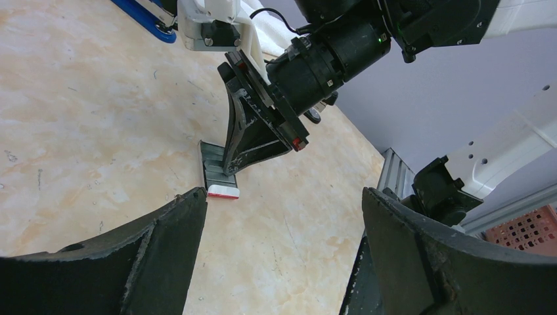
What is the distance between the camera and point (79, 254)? 65 millimeters.
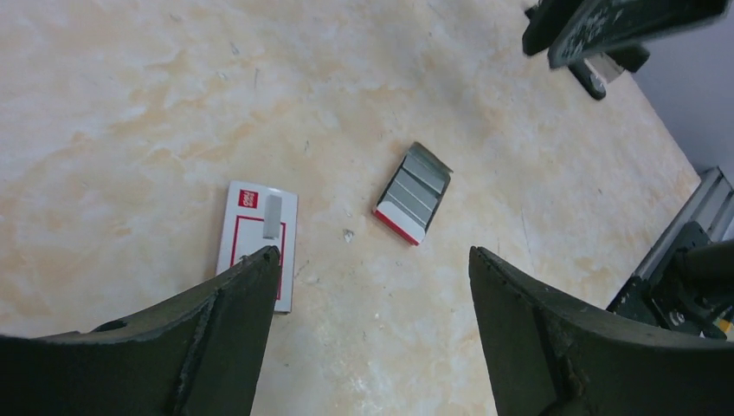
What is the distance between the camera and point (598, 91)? 481 millimeters.
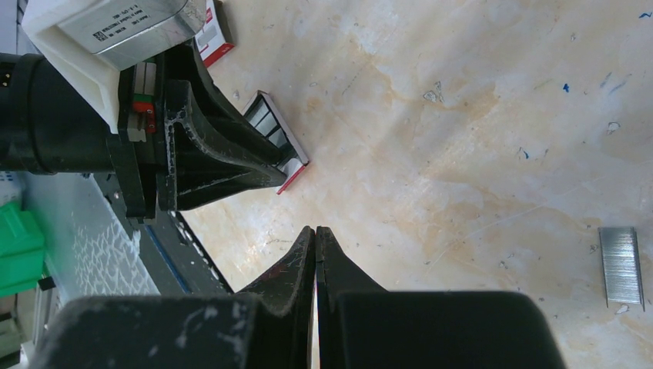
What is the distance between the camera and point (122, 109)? 137 millimeters.
